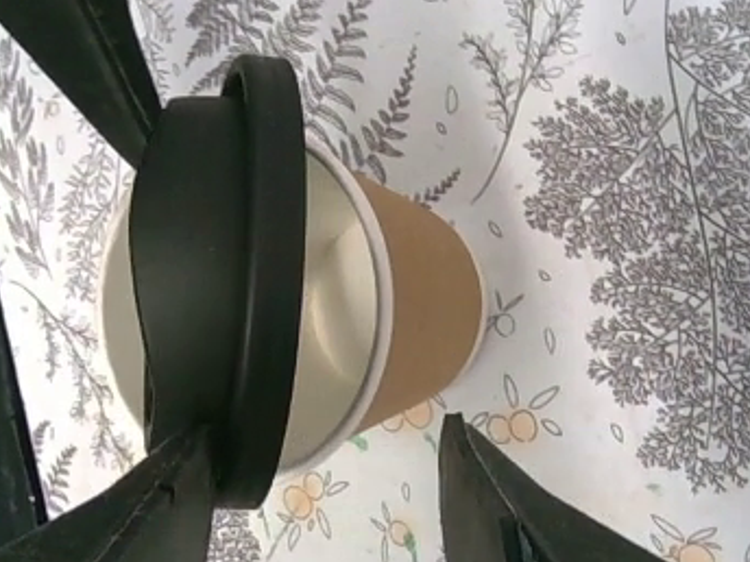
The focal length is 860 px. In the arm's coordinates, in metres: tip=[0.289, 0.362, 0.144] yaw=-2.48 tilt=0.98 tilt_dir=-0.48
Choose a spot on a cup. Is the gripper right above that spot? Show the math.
Cup: pixel (393, 310)
Where the gripper would land: (326, 441)
Error right in the picture ~ -0.006 m, after correcting for the viewing angle (in raw pixels, the point is right of the landing spot)
Error up in the picture ~ 0.024 m
Picture right, in the arm's axes = (cos(yaw), sin(yaw)) = (cos(-2.48), sin(-2.48)) = (-0.789, -0.614)
Picture up, in the arm's axes = (-sin(yaw), cos(yaw)) = (0.614, -0.789)
Move = error right * picture right + error up * picture up = -0.006 * (-0.789, -0.614) + 0.024 * (0.614, -0.789) = (0.019, -0.015) m
New position = tip + move = (0.289, 0.362) + (0.019, -0.015) = (0.308, 0.347) m
Distance to move = sqrt(0.019**2 + (-0.015)**2) = 0.024 m
Lined up (within 0.02 m)? 0.024 >= 0.02, so no
